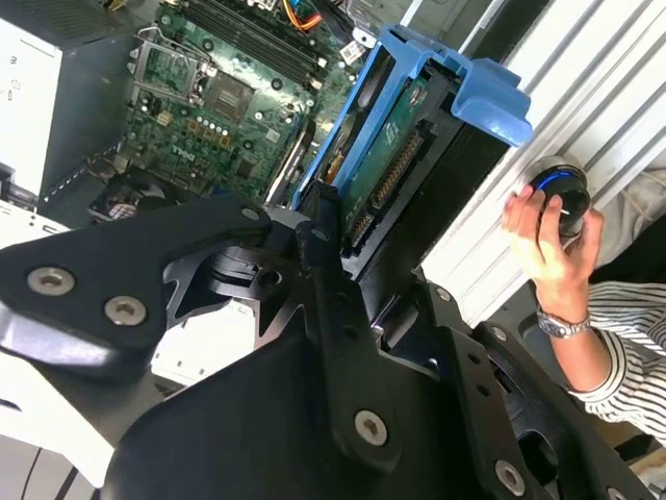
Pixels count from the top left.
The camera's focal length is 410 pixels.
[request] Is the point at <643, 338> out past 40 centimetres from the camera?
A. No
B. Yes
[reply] B. Yes
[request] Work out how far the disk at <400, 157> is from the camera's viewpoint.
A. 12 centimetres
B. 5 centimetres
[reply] A. 12 centimetres
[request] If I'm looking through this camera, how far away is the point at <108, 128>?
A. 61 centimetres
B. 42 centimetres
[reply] B. 42 centimetres
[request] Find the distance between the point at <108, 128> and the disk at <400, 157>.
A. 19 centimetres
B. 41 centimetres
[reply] B. 41 centimetres
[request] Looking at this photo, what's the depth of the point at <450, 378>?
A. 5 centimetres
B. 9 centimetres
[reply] B. 9 centimetres
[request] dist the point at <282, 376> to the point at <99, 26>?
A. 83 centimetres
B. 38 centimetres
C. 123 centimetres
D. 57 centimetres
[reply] B. 38 centimetres
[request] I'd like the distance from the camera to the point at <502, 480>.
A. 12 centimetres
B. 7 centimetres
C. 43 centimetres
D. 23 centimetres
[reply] B. 7 centimetres
